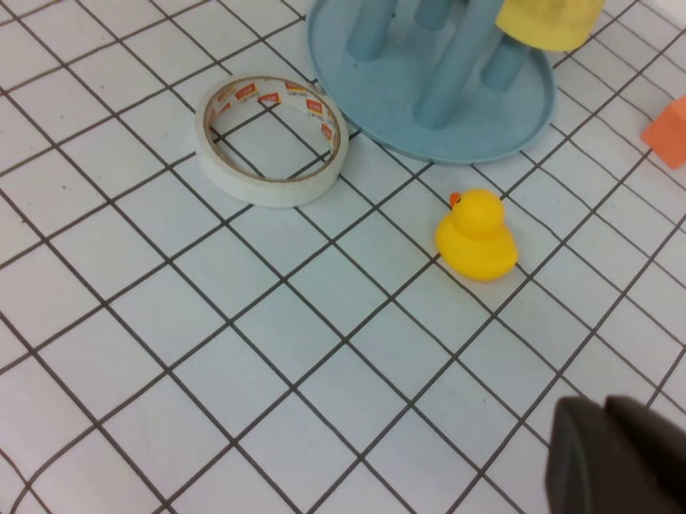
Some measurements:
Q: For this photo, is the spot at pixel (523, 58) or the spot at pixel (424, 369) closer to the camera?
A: the spot at pixel (424, 369)
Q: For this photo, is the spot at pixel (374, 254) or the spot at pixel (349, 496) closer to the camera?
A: the spot at pixel (349, 496)
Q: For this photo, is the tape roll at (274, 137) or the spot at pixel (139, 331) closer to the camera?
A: the spot at pixel (139, 331)
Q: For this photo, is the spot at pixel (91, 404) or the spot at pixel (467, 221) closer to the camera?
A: the spot at pixel (91, 404)
